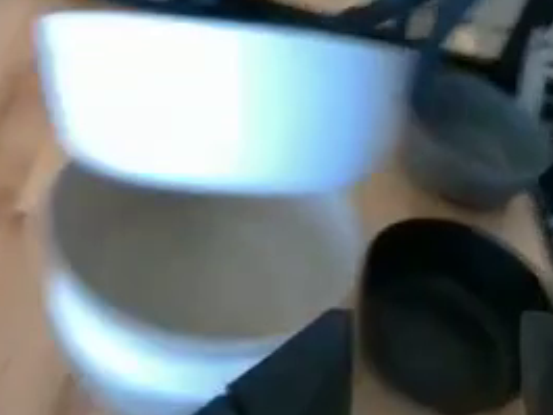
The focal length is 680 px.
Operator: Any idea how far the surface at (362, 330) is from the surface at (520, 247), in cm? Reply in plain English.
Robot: The Euclidean distance from the surface at (362, 330) to the surface at (520, 247) measures 19.1cm.
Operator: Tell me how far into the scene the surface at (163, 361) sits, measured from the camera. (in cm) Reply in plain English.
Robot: The surface at (163, 361) is at a depth of 34.1cm.
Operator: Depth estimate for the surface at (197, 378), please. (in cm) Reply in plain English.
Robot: Along the camera's viewing axis, the surface at (197, 378) is 34.9cm out.
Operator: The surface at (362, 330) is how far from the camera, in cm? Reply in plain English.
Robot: The surface at (362, 330) lies at roughly 47.2cm from the camera.
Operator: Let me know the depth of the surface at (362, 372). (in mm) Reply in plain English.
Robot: The surface at (362, 372) sits 452mm from the camera.
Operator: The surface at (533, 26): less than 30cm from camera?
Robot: no
